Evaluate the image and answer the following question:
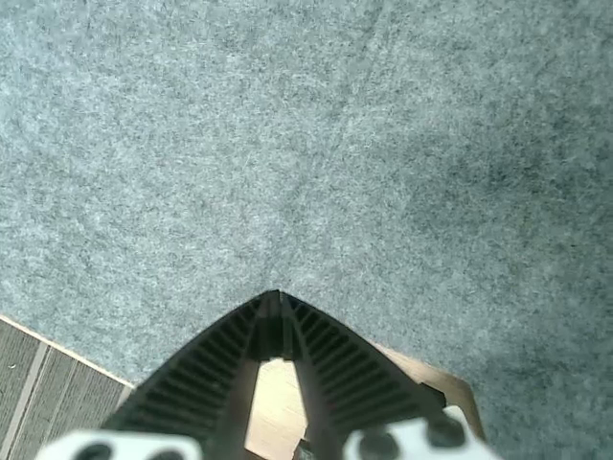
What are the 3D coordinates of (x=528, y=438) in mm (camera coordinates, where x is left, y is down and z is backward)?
(-118, 109, -228)

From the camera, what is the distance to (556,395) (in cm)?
22.6

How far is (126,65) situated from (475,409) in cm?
26.1

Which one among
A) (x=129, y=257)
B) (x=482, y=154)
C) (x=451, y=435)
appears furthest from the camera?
(x=129, y=257)

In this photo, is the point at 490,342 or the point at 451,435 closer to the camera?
the point at 451,435

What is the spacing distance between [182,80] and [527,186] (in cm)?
18.5

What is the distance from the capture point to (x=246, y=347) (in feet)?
0.36

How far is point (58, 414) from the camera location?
3.567ft

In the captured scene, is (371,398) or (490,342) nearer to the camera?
(371,398)

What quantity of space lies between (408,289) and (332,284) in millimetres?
40

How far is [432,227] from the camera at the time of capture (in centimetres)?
22.4

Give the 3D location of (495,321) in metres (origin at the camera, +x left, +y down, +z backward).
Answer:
(-0.100, 0.047, -0.226)

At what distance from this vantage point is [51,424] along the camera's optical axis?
1086mm

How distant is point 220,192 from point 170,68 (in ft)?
0.23

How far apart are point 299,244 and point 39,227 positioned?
154mm

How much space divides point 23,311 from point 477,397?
269 mm

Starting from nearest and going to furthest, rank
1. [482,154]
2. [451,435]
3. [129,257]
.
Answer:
1. [451,435]
2. [482,154]
3. [129,257]

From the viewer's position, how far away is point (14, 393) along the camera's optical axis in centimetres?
107.2

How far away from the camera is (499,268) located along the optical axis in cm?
22.3

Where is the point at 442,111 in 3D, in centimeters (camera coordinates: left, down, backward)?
(-6.8, -5.9, -21.5)

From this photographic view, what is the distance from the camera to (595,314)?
0.723 feet

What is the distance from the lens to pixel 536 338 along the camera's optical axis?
0.23 meters

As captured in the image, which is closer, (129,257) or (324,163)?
(324,163)
